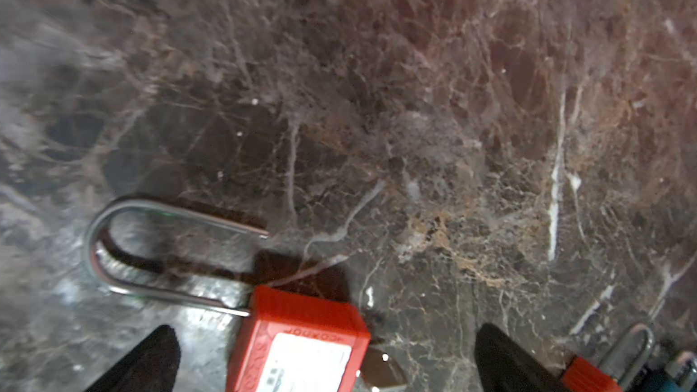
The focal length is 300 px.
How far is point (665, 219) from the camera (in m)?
0.190
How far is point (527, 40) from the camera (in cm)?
13.9
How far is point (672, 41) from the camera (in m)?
0.165
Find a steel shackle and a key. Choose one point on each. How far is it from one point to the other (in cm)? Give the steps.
Steel shackle: pixel (92, 250), depth ≈ 10.3 cm
Key: pixel (385, 370), depth ≈ 13.7 cm
Gap across the image ≈ 12.2 cm
Depth gap = 13.7 - 10.3 = 3.4 cm
Straight-line distance = sqrt(gap across the image^2 + depth gap^2) = sqrt(12.2^2 + 3.4^2) = 12.7 cm
